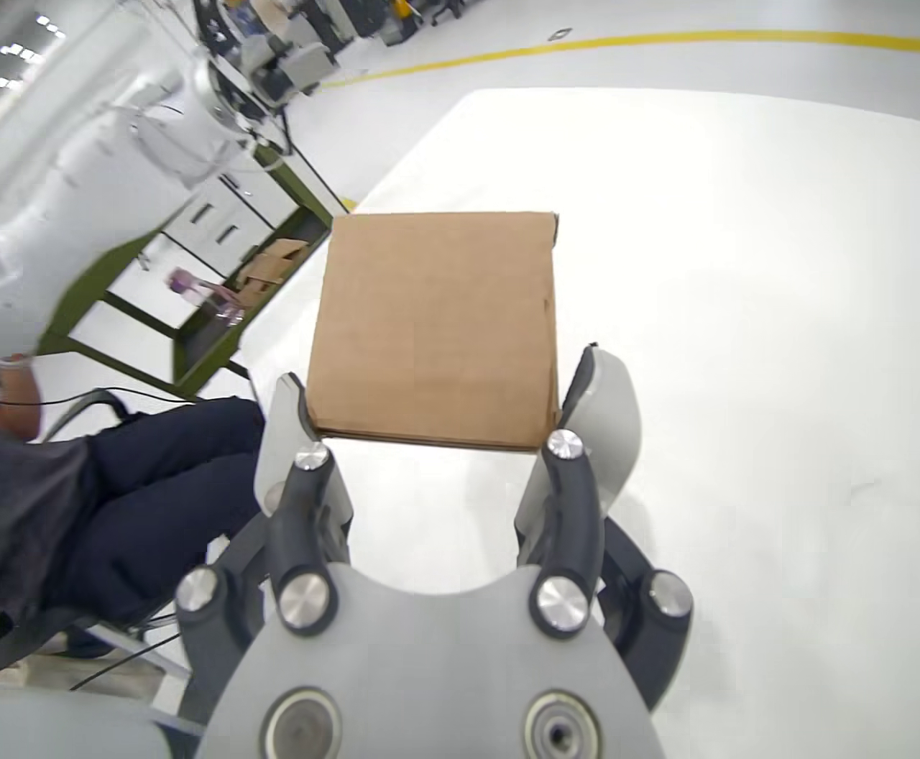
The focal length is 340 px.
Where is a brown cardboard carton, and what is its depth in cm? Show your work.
Pixel: (435, 316)
Endpoints: (314, 332), (555, 332)
Apparent size = 555 − 314 = 241 px
Physical size ≈ 8.1 cm
Depth = focal length × physical size / apparent size = 340 × 8.1 / 241 = 11.4 cm
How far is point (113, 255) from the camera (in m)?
0.632
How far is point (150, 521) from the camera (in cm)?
53.4
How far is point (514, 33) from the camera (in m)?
2.290
